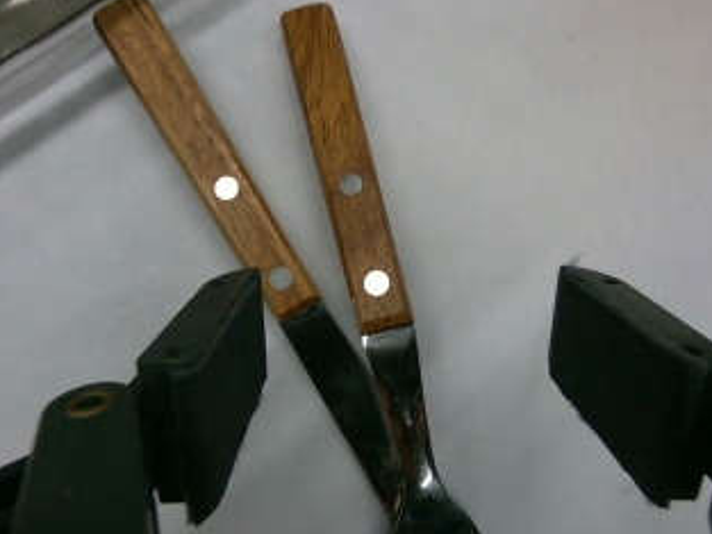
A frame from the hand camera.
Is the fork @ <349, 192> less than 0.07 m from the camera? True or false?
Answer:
False.
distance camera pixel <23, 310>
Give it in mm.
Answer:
130 mm.
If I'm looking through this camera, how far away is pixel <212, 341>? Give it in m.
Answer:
0.071 m.
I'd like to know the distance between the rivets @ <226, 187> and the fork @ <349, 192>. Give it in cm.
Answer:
3.2 cm.
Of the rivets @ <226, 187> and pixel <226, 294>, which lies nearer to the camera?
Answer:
Pixel <226, 294>.
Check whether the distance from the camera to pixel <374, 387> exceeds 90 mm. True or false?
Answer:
True.
